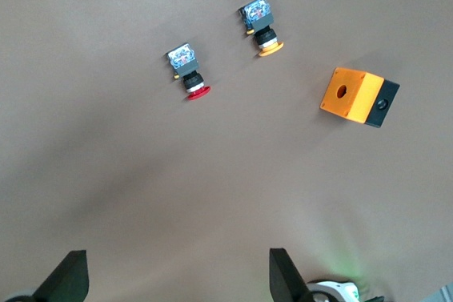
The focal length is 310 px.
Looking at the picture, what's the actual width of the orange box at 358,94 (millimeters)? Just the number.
97
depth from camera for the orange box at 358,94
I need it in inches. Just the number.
17.8
